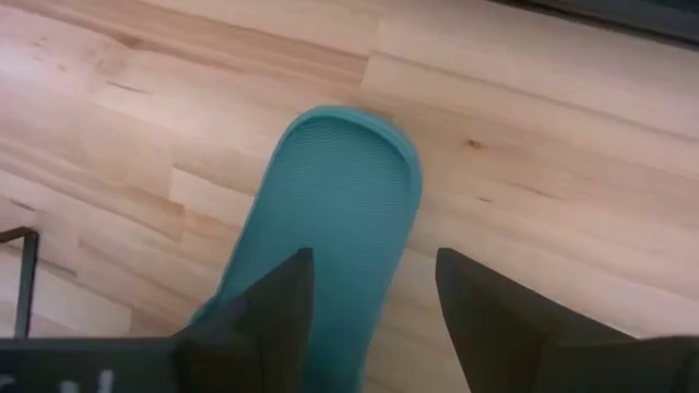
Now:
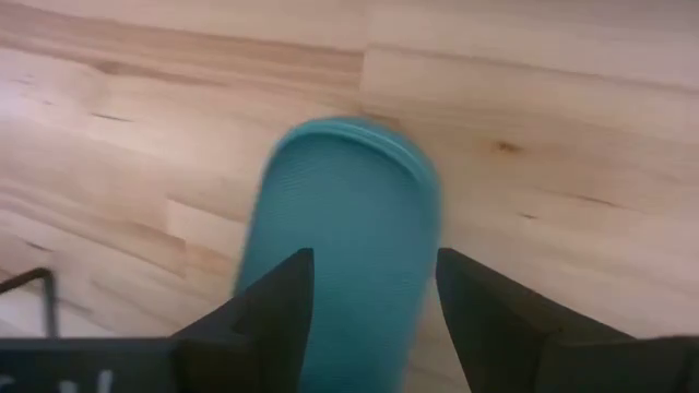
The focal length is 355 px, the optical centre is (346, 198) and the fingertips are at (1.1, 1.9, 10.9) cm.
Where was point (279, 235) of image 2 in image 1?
[280, 208]
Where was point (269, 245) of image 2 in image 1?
[270, 217]
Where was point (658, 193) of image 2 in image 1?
[581, 190]
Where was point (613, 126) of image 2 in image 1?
[554, 136]
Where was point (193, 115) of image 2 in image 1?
[208, 93]
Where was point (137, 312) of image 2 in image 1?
[124, 274]
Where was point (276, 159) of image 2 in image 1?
[288, 138]
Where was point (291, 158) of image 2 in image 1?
[300, 138]
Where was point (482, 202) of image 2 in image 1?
[451, 186]
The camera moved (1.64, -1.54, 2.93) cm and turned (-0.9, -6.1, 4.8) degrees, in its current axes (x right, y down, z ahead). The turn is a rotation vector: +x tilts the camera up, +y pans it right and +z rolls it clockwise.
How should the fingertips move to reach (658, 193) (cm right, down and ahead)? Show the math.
In image 1: (581, 190)
Lens distortion: small
With the camera's turn undone = (581, 190) rotated by (0.9, 6.1, -4.8) degrees = (638, 161)
Parallax in y = 161 - 193 = -32 px
Pixels from centre = 161 - 198 = -37 px
Depth = (focal length * move down - pixels from centre * move ahead) / parallax = (355 * (-1.54) - (-37) * 2.93) / (-32) = (-546.7 - (-108.41)) / (-32) = -438.29 / (-32) = 13.7 cm
Right of the camera ~ 12.2 cm
Down from the camera ~ -0.2 cm
Offset = (right, down, depth) - fingertips = (12.2, -0.2, 13.7) - (1.1, 1.9, 10.9) = (11.1, -2.1, 2.8) cm
Between the fingers? no
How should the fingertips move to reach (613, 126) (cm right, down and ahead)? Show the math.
In image 1: (554, 136)
Lens distortion: small
With the camera's turn undone = (554, 136) rotated by (0.9, 6.1, -4.8) degrees = (602, 105)
Parallax in y = 105 - 126 = -21 px
Pixels from centre = 105 - 198 = -93 px
Depth = (focal length * move down - pixels from centre * move ahead) / parallax = (355 * (-1.54) - (-93) * 2.93) / (-21) = (-546.7 - (-272.49)) / (-21) = -274.21 / (-21) = 13.1 cm
Right of the camera ~ 10.0 cm
Down from the camera ~ -2.7 cm
Offset = (right, down, depth) - fingertips = (10.0, -2.7, 13.1) - (1.1, 1.9, 10.9) = (8.9, -4.6, 2.2) cm
Between the fingers? no
